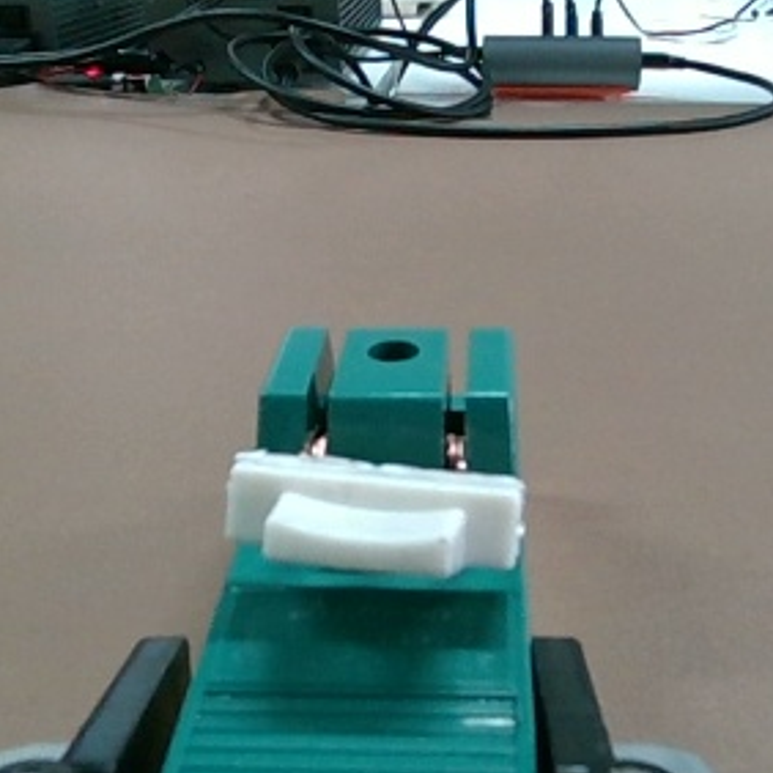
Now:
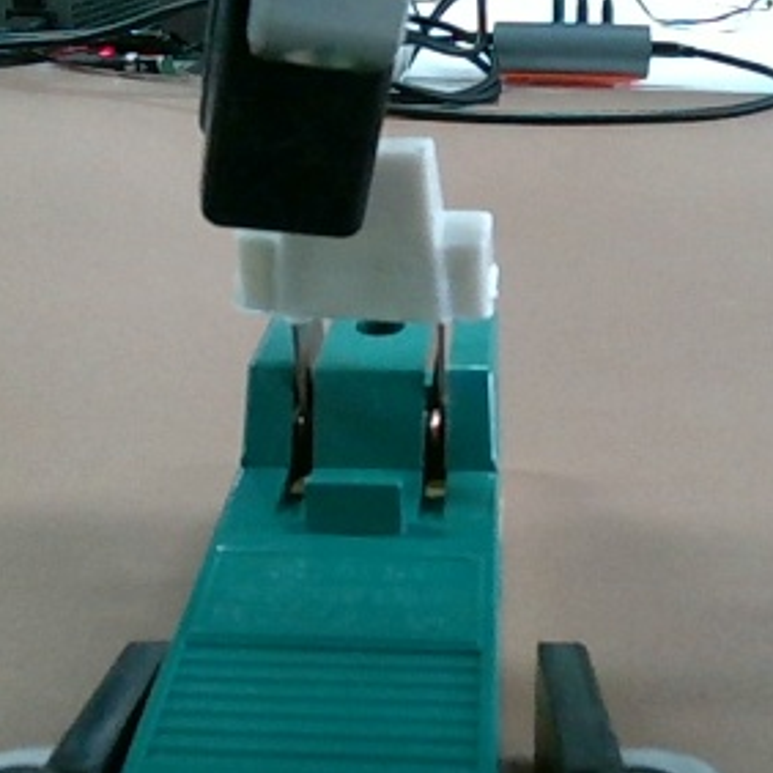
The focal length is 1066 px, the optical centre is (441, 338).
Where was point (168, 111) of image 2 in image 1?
[157, 130]
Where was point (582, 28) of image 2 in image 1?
[572, 41]
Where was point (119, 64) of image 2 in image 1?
[106, 84]
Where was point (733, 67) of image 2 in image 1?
[724, 77]
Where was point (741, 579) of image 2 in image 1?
[767, 602]
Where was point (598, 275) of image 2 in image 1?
[602, 290]
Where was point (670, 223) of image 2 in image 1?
[670, 236]
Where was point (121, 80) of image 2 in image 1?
[109, 100]
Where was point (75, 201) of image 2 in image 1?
[67, 223]
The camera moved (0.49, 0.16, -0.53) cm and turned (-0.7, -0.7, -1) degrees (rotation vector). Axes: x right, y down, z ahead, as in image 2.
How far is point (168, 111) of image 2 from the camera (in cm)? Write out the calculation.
Match in image 1: (157, 130)
Lens distortion: small
With the camera's turn undone = (157, 130) rotated by (0.7, 0.7, 1) degrees = (174, 112)
Disparity in x = 174 - 168 = 6 px, too small to triangulate
Estimated depth ≈ 54.9 cm
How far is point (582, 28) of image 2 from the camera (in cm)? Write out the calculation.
Match in image 1: (572, 41)
Lens distortion: small
With the camera's turn undone = (572, 41) rotated by (0.7, 0.7, 1) degrees = (591, 29)
Disparity in x = 591 - 582 = 9 px, too small to triangulate
Estimated depth ≈ 63.8 cm
